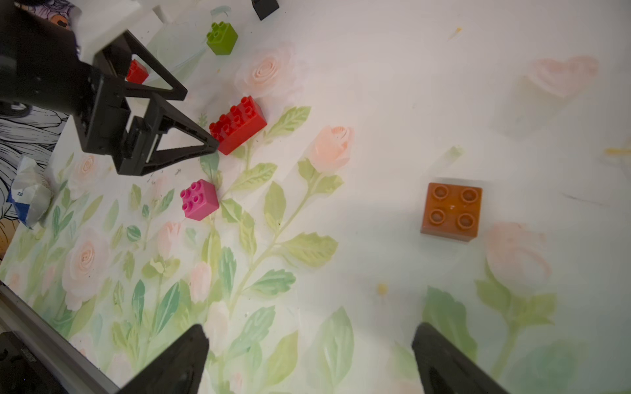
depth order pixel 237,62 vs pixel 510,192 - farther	Pixel 237,62
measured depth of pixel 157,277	10.5 in
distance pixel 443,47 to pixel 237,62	10.1 in
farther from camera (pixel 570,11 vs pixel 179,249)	Pixel 179,249
